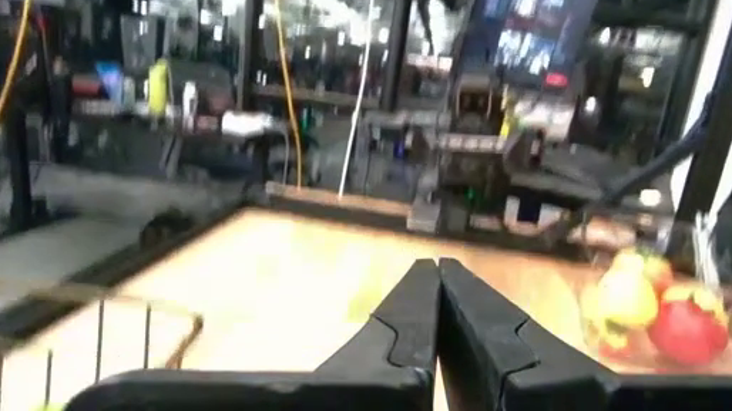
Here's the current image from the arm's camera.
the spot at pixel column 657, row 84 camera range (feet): 10
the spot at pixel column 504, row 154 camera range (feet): 2
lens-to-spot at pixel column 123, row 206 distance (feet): 9
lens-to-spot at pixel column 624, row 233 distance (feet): 2
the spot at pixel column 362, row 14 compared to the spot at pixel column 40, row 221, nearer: spot at pixel column 40, row 221
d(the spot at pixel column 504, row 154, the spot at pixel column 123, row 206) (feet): 9
